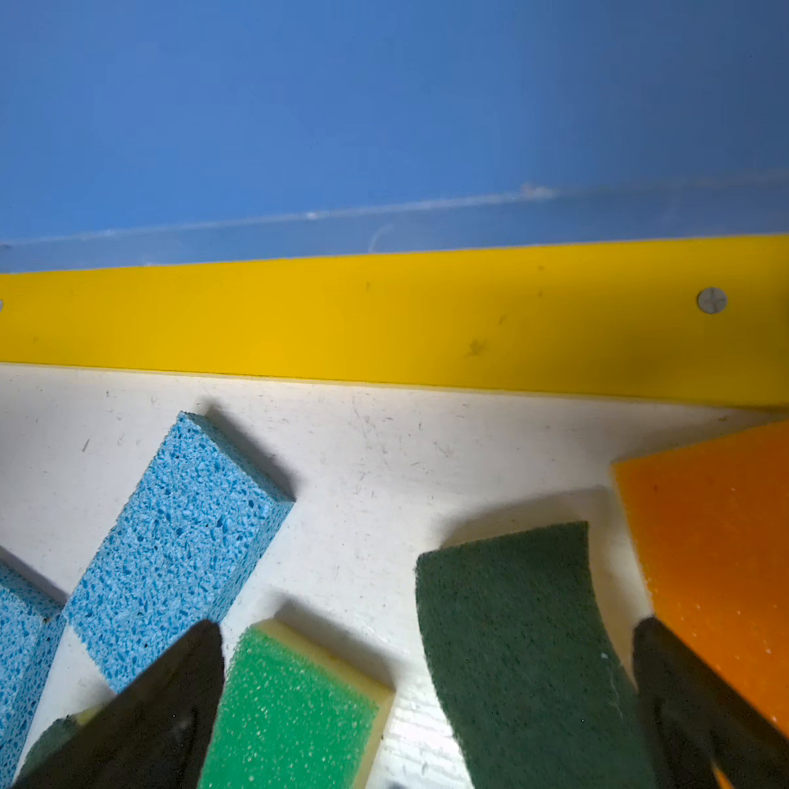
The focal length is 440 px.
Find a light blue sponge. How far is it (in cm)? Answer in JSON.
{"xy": [187, 540], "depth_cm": 21.7}
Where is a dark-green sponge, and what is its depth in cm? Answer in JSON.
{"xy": [533, 688], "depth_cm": 14.9}
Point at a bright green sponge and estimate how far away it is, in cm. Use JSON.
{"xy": [301, 718], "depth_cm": 17.8}
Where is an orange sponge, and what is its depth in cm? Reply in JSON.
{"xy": [774, 582], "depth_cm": 13.8}
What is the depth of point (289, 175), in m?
0.066
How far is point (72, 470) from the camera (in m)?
0.273
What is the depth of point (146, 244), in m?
0.079
